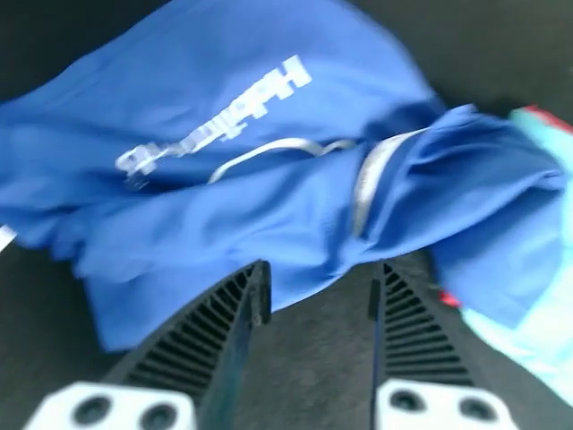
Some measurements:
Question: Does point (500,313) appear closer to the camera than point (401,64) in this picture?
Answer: yes

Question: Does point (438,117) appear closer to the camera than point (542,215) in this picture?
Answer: no

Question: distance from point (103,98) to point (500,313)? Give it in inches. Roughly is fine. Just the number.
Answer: 12

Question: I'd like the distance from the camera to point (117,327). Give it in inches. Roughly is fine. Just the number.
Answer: 11

